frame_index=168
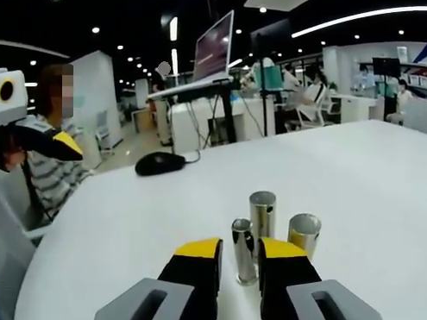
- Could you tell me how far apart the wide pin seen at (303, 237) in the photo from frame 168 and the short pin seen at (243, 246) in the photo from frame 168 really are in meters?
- 0.037m.
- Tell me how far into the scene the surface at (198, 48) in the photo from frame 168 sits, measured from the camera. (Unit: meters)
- 0.733m.
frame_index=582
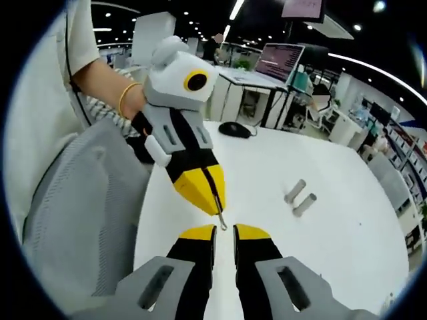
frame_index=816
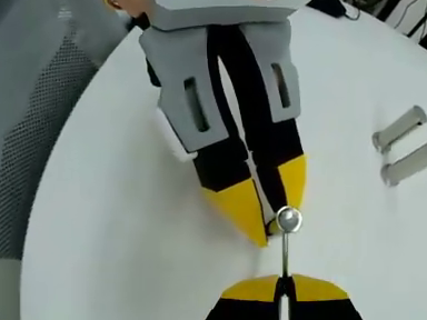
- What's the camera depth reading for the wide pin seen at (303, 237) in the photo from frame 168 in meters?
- 0.086m.
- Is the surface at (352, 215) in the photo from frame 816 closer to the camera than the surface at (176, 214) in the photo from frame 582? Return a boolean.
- True
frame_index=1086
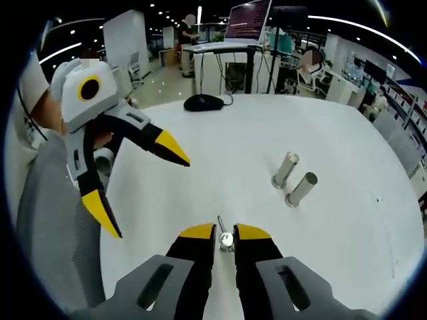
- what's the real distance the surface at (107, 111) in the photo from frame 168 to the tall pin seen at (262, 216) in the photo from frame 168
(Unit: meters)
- 4.384m.
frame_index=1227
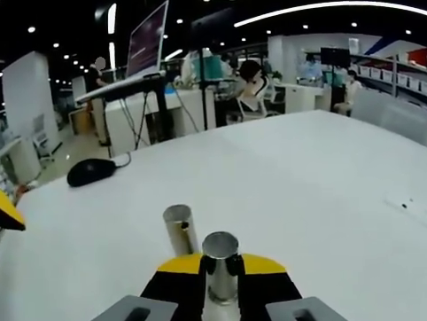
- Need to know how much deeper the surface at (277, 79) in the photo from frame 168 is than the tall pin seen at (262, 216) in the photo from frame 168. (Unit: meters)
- 1.448m.
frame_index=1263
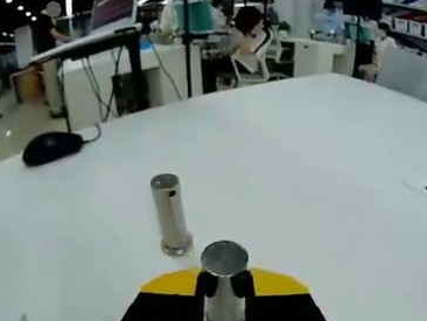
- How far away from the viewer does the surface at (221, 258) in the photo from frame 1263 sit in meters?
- 0.099m.
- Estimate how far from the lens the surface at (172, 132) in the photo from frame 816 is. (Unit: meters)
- 0.105m.
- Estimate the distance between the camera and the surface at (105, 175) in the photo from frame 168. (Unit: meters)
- 0.390m.
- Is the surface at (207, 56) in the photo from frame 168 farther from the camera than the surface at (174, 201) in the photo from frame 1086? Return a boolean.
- True
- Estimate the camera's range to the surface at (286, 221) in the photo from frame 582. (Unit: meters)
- 0.255m.
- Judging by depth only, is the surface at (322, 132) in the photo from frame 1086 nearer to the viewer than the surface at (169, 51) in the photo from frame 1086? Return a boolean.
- True
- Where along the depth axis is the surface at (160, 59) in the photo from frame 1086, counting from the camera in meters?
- 3.554m.
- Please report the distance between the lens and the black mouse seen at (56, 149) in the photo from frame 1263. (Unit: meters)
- 0.325m.
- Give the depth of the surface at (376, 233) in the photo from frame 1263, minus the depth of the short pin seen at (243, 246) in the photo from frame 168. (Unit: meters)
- 0.079m.
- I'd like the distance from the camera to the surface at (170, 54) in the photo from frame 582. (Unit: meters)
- 0.109m.
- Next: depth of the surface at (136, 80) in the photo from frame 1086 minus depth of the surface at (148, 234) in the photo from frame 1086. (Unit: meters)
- 2.697m.
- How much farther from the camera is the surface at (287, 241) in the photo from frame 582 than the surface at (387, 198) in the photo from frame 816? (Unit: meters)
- 0.042m.
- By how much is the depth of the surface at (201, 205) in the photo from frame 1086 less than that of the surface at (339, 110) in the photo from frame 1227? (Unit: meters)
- 2.926m.
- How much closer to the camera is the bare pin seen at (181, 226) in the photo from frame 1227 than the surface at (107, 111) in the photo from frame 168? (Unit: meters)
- 3.453m.
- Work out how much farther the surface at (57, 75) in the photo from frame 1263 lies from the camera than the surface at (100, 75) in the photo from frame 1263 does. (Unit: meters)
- 1.078m.
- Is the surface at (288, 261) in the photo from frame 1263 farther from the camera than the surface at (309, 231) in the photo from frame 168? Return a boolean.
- True
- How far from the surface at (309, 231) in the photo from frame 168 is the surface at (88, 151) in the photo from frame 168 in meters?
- 3.274m.
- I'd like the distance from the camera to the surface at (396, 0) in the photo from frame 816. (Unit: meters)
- 0.447m.
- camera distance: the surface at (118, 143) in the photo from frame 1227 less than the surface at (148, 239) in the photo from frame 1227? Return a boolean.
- False
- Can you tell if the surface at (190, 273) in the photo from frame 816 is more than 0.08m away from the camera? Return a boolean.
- True
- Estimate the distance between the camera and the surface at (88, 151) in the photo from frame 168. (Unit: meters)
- 2.554m.
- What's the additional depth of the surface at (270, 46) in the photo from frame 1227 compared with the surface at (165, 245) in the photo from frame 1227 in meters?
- 4.739m.
